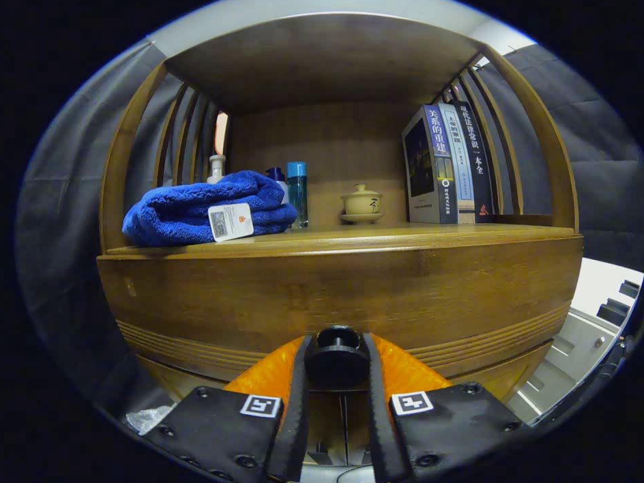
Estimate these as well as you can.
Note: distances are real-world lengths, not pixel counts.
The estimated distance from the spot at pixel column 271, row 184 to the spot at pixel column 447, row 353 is 0.277 m.
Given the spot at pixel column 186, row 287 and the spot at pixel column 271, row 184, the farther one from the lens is the spot at pixel column 271, row 184.
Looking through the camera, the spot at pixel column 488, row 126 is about 0.260 m away.
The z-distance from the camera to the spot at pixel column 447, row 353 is 0.140 m.
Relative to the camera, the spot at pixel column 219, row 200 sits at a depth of 0.202 m.
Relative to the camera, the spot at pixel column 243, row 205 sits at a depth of 0.226 m.
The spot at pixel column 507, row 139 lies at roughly 0.222 m from the camera.
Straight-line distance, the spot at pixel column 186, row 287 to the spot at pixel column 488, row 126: 0.502 m.
